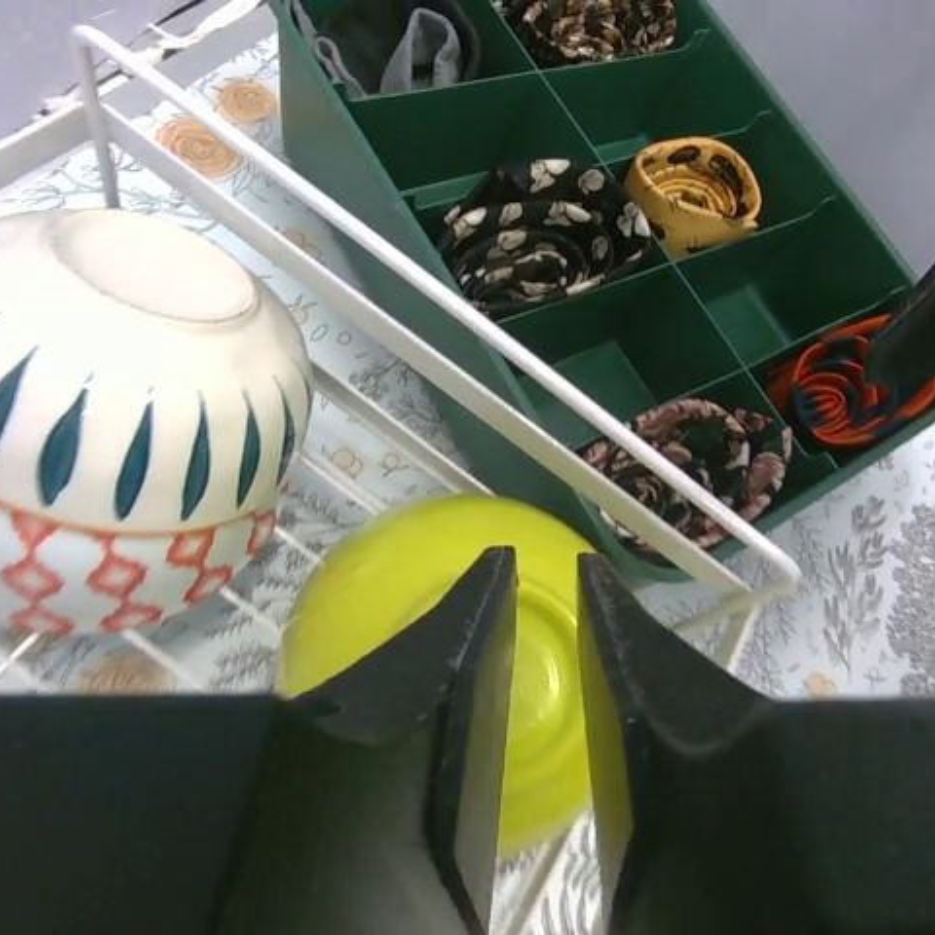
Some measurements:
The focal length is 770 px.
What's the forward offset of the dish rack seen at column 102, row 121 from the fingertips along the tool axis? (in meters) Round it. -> 0.15m.
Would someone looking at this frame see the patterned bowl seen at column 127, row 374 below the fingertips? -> No.
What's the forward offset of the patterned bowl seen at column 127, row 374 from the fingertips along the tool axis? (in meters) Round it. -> 0.06m.
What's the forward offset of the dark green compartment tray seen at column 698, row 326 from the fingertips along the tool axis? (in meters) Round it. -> 0.19m.
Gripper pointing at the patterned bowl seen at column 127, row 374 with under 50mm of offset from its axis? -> No.
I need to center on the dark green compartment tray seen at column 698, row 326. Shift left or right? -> Right.
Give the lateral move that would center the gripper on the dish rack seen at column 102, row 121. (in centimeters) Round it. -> Left by 14cm.
